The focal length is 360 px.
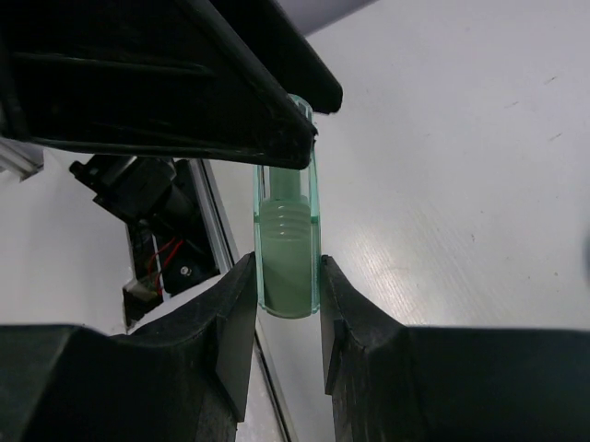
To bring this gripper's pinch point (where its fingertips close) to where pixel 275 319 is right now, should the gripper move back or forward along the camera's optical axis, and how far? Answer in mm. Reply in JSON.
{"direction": "forward", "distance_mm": 237}

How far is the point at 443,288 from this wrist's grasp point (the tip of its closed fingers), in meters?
0.25

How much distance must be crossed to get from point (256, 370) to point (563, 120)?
43.2 cm

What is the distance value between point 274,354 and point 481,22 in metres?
0.53

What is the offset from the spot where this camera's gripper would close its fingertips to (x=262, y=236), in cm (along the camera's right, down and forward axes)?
(-1.0, -1.2, -1.2)

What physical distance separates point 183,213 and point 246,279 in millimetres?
360

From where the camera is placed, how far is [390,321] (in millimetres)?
82

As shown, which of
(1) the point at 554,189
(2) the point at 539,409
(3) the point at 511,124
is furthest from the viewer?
(3) the point at 511,124

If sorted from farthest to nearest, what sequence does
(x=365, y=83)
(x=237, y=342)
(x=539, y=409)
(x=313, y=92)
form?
1. (x=365, y=83)
2. (x=313, y=92)
3. (x=237, y=342)
4. (x=539, y=409)

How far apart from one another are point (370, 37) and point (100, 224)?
50.1 cm

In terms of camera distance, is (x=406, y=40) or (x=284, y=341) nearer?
(x=284, y=341)

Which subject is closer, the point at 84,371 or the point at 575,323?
the point at 84,371

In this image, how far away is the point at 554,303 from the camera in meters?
0.32

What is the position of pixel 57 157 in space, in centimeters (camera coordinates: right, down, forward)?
(-44.0, -10.9, 64.2)

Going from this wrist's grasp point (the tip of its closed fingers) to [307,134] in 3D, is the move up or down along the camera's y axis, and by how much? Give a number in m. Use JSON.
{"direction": "up", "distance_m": 0.044}

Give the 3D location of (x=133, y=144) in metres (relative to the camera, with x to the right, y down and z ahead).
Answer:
(-0.051, -0.022, 0.107)

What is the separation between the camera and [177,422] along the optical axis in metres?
0.06

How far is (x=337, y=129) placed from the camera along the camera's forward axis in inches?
19.27

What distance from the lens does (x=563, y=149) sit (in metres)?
0.39

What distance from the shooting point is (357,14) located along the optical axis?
0.60 meters

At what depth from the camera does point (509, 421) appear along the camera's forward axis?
29 millimetres

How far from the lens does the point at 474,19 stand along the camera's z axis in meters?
0.52

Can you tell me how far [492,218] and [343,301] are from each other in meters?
0.34

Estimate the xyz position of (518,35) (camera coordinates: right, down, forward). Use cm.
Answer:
(28.9, -24.6, 48.0)

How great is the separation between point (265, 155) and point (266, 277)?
0.05 m

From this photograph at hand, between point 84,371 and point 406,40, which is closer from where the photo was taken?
point 84,371

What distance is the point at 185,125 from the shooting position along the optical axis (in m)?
0.11
